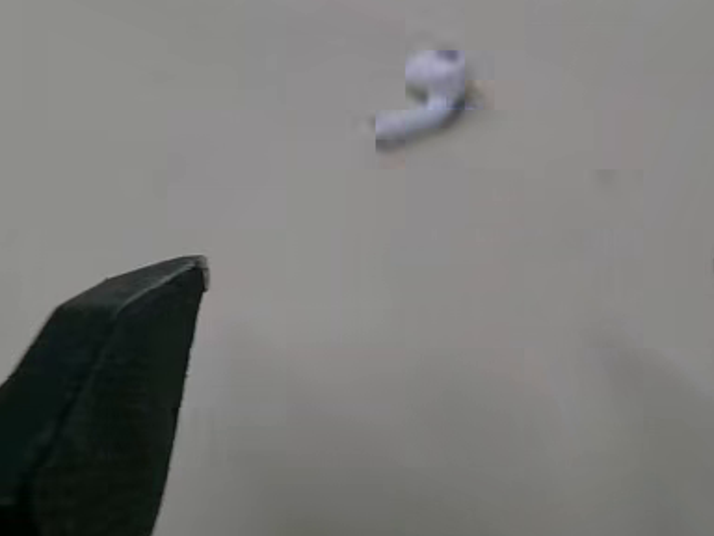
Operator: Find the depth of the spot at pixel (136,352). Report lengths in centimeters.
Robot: Roughly 7.9 cm from the viewpoint.
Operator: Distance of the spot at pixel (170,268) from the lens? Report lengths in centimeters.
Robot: Maybe 9.5 cm.
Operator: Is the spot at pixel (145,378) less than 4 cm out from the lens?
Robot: no
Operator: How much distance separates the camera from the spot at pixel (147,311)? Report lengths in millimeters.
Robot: Somewhere near 82 mm.
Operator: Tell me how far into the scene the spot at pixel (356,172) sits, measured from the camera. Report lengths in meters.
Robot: That's 0.156 m.
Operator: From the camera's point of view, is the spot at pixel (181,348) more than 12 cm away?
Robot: no
